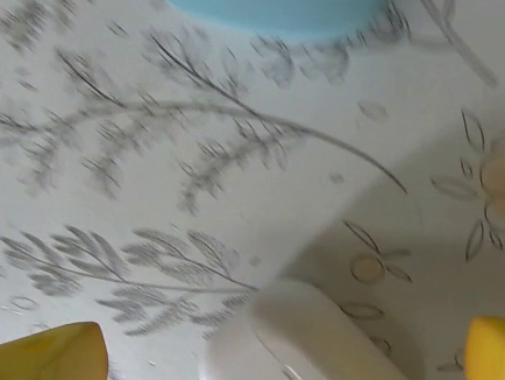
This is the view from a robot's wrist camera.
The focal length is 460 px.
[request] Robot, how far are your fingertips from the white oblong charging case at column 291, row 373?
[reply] about 2.0 centimetres
